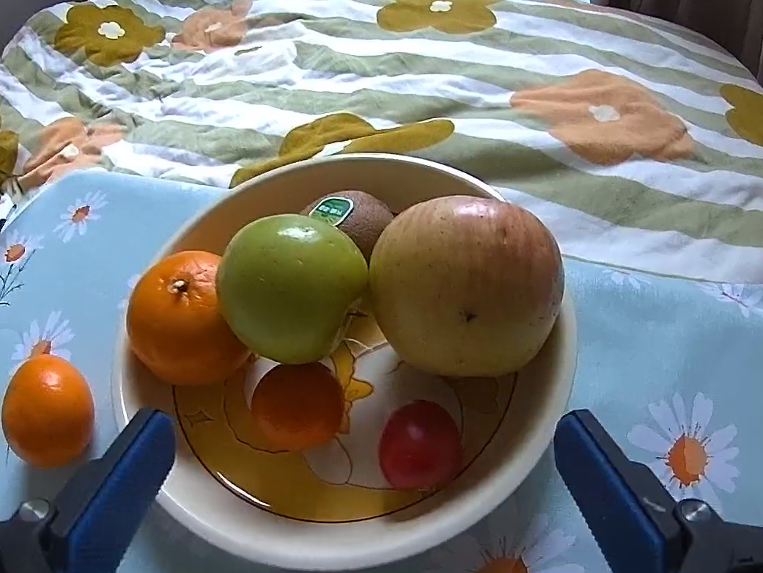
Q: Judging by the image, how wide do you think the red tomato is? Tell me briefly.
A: Around 2.9 centimeters, I'd say.
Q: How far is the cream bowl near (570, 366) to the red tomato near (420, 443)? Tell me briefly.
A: Straight line: 6.1 centimeters.
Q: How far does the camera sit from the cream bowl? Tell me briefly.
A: Maybe 14.9 centimeters.
